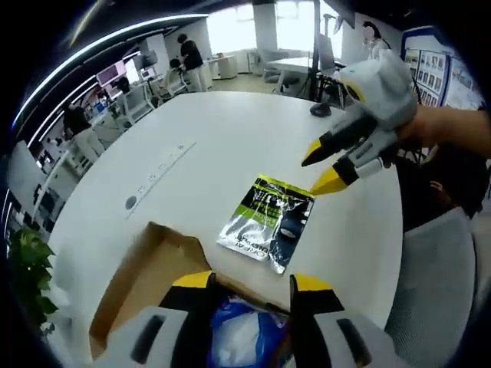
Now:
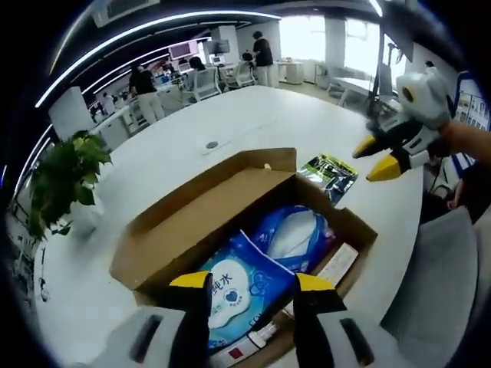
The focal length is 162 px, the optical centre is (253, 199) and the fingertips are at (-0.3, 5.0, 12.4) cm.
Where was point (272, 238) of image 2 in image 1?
[213, 349]
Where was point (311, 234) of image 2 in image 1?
[256, 336]
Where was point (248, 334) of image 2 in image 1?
out of view
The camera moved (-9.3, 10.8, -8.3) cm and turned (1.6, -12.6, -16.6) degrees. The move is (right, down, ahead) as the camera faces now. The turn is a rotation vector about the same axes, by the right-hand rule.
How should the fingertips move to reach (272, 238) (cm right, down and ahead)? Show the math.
Same point in image 1: (213, 349)
Lens distortion: too large to triangulate
Estimated depth ≈ 21.1 cm
Right of the camera = (x - centre x) * depth / focal length = (272 - 253) * 21.1 / 162 = 2.5 cm
Down from the camera = (y - centre y) * depth / focal length = (238 - 199) * 21.1 / 162 = 5.1 cm
Offset = (right, down, depth) - fingertips = (2.5, 5.1, 21.1) - (-0.3, 5.0, 12.4) = (2.8, 0.1, 8.7) cm
Would the fingertips close on that exact spot? no
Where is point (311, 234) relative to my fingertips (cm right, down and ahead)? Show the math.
Same point in image 1: (256, 336)
Lens distortion: too large to triangulate
Estimated depth ≈ 21.2 cm
Right of the camera ≈ 8.0 cm
Down from the camera ≈ 4.9 cm
Offset = (right, down, depth) - fingertips = (8.0, 4.9, 21.2) - (-0.3, 5.0, 12.4) = (8.3, -0.1, 8.8) cm
Would the fingertips close on that exact spot? no
